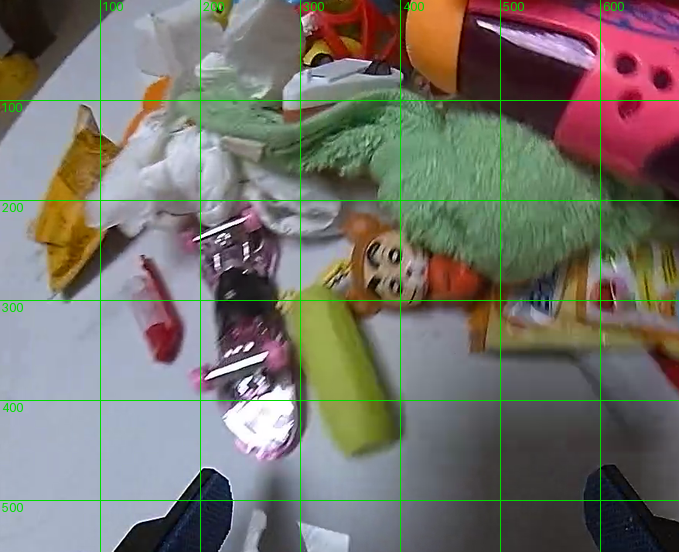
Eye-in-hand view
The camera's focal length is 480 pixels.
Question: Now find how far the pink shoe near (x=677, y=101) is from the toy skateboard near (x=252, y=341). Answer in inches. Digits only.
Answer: 5

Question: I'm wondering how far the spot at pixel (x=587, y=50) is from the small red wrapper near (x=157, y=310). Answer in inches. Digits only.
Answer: 6

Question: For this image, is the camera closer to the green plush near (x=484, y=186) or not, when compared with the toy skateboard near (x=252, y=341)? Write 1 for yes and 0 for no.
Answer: 1

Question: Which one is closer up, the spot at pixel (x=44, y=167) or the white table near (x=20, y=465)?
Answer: white table near (x=20, y=465)

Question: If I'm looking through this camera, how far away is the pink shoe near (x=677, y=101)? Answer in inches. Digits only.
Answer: 3

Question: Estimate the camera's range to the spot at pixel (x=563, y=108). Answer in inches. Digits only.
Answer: 3

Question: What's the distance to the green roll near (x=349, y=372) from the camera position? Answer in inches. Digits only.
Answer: 5

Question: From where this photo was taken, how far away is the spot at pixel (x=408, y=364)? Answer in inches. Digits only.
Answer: 6

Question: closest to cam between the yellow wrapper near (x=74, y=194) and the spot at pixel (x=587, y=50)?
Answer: spot at pixel (x=587, y=50)

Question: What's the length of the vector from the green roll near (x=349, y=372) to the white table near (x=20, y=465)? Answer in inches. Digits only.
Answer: 6

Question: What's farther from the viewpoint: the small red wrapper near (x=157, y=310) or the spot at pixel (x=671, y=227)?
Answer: small red wrapper near (x=157, y=310)

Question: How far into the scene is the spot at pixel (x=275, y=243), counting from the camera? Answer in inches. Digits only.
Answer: 7

